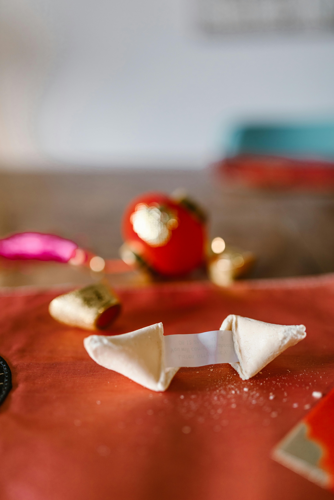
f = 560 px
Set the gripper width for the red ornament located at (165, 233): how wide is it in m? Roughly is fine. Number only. 0.04
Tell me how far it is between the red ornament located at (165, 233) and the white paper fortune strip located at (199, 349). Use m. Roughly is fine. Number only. 0.10
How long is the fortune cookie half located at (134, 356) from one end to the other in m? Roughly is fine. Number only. 0.04
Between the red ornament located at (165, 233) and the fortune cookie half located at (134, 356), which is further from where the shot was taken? red ornament
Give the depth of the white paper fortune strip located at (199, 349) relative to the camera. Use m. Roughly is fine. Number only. 0.23
